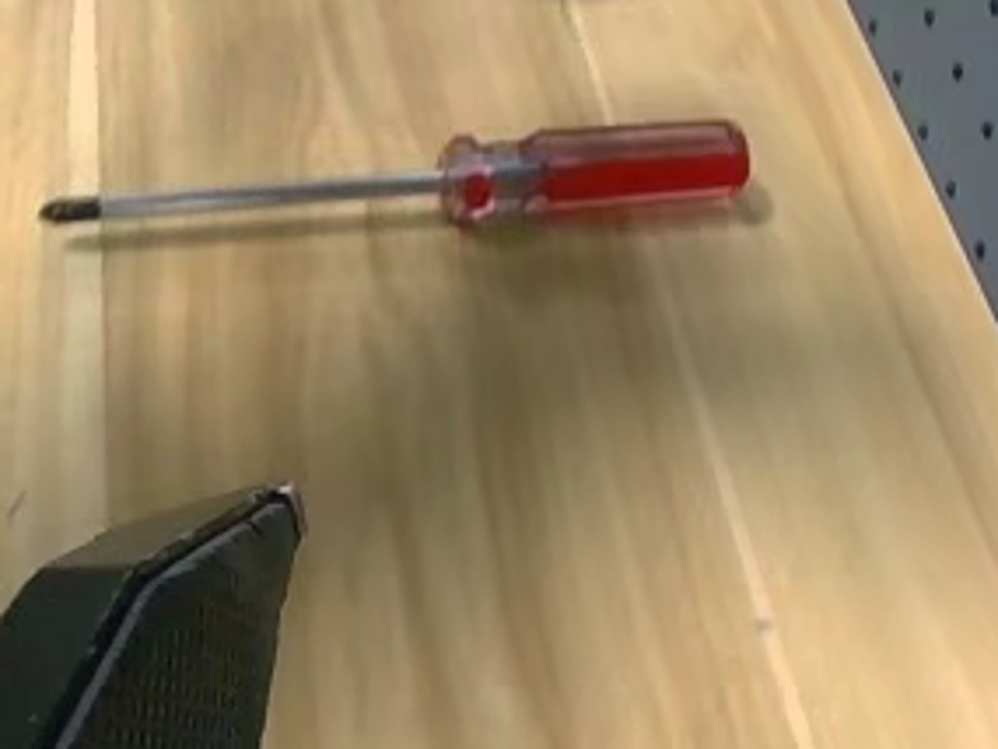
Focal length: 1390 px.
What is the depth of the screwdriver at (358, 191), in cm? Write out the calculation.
Physical size ≈ 18.1 cm
Endpoints: (43, 219), (748, 157)
Size in pixels = √((748 - 43)² + (219 - 157)²) = 708 px
Distance = focal length × physical size / size in pixels = 1390 × 18.1 / 708 = 35.5 cm
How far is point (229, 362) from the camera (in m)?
0.32
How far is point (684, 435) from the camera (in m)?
0.34
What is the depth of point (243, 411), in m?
0.31
